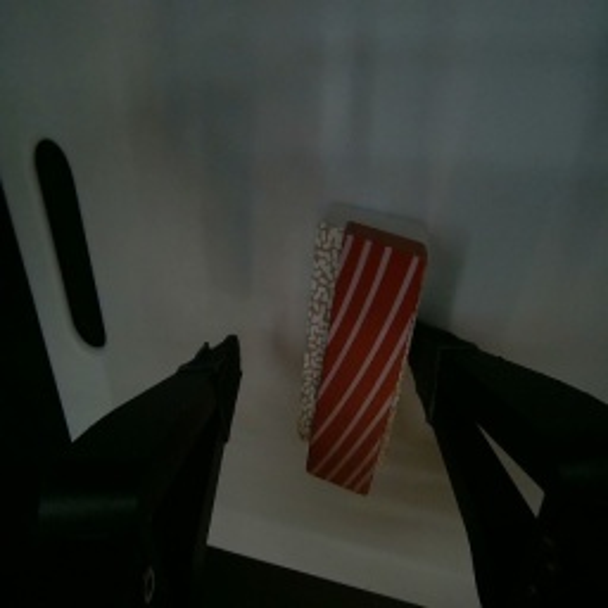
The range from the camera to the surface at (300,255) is 12.1 centimeters.
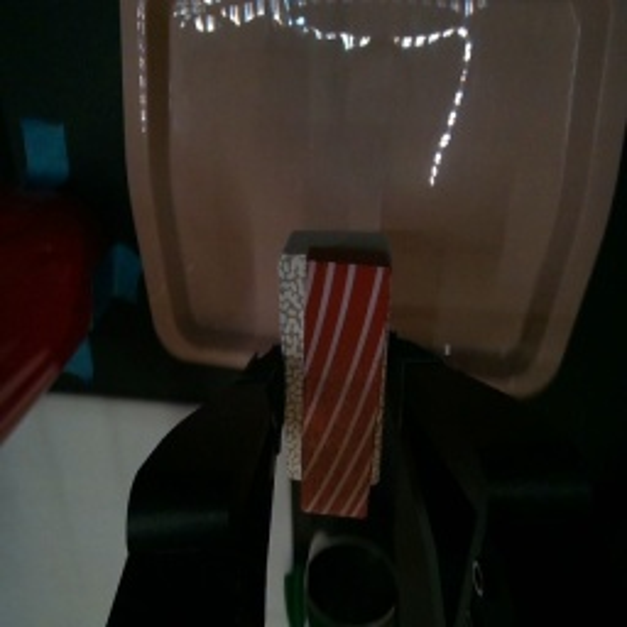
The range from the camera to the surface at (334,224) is 20.8 centimeters.
